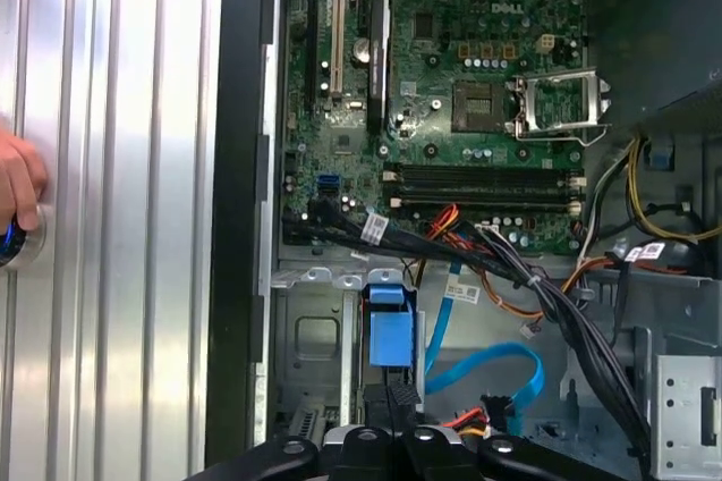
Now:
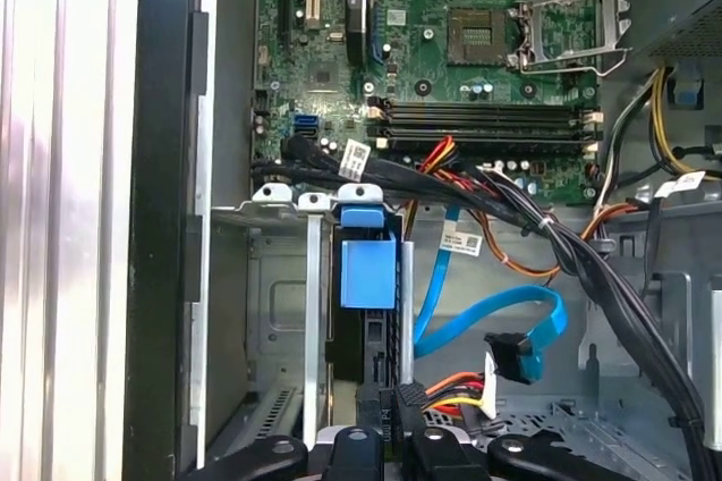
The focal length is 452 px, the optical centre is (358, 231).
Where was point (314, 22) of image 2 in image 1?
[337, 94]
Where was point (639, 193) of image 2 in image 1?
[618, 244]
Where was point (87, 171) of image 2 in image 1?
[135, 217]
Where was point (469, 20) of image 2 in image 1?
[472, 92]
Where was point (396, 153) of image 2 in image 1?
[406, 209]
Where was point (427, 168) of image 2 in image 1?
[435, 233]
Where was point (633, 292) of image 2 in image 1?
[604, 342]
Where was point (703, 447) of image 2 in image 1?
[650, 476]
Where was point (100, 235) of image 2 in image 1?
[145, 273]
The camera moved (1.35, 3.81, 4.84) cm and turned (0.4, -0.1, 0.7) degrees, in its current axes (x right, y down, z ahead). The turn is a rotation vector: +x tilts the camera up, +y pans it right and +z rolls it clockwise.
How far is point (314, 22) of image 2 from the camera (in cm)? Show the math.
Same point in image 1: (337, 94)
Lens distortion: small
With the camera's turn undone = (337, 94) rotated by (-0.4, 0.1, -0.7) degrees = (336, 98)
Disparity in y = 98 - 22 = 76 px
Pixels from centre = 98 - 231 = -133 px
Depth = (focal length * move down - pixels from centre * move ahead) / disparity = (452 * 3.81 - (-133) * 4.84) / 76 = (1722.12 - (-643.72)) / 76 = 2365.84 / 76 = 31.1 cm
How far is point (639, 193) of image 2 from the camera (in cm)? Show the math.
Same point in image 1: (618, 244)
Lens distortion: small
With the camera's turn undone = (618, 244) rotated by (-0.4, 0.1, -0.7) degrees = (619, 244)
Disparity in y = 244 - 193 = 51 px
Pixels from centre = 244 - 231 = 13 px
Depth = (focal length * move down - pixels from centre * move ahead) / disparity = (452 * 3.81 - 13 * 4.84) / 51 = (1722.12 - 62.92) / 51 = 1659.2 / 51 = 32.5 cm
